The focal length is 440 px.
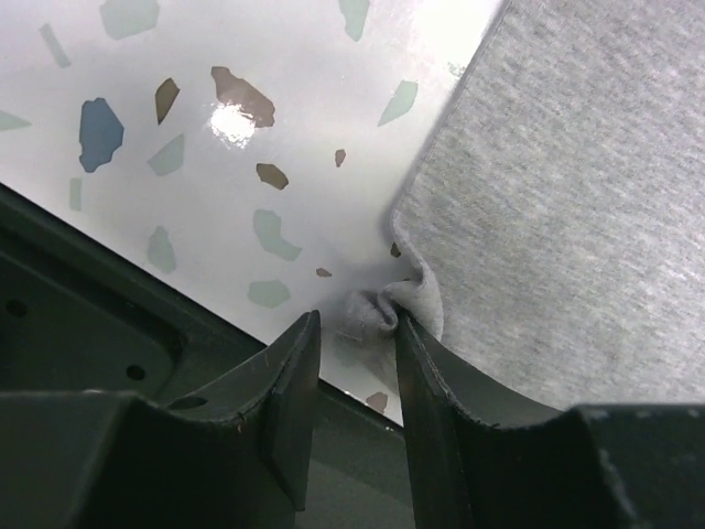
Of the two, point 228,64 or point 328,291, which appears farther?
point 328,291

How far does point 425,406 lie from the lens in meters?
0.080

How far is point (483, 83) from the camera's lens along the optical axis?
4.86 inches

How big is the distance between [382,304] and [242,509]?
9.2 cm

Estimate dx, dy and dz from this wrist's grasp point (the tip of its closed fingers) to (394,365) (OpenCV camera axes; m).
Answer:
(0.014, 0.016, 0.009)

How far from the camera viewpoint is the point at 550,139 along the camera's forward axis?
0.130 m

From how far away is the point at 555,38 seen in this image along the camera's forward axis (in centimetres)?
12.0

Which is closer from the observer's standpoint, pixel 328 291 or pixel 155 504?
pixel 155 504

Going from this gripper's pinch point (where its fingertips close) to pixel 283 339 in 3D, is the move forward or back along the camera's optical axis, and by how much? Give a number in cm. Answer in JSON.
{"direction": "back", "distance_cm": 3.5}

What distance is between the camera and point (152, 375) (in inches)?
5.70

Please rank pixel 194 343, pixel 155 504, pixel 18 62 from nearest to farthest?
pixel 155 504
pixel 18 62
pixel 194 343

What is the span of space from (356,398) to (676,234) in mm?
124

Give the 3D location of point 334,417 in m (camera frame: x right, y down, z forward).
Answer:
(-0.010, 0.056, 0.165)

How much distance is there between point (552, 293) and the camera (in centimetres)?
14.9

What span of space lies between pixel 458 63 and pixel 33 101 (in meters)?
0.120

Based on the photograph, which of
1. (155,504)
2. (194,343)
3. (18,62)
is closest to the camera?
(155,504)

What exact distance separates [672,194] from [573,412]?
0.137m

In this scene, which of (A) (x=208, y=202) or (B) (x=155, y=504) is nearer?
(B) (x=155, y=504)

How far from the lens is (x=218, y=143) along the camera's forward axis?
0.417 ft

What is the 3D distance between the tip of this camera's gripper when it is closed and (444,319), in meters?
0.031

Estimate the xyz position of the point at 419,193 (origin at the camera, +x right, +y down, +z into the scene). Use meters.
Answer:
(0.018, -0.024, 0.136)

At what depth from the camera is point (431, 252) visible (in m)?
0.143

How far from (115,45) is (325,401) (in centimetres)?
13.1

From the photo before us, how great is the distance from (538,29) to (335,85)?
2.29 inches

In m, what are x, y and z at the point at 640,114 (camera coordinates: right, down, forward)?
(0.083, -0.047, 0.128)

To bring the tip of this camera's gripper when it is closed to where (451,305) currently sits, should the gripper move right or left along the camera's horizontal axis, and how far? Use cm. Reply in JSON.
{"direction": "right", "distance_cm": 3.3}

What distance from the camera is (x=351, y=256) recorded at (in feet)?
0.469
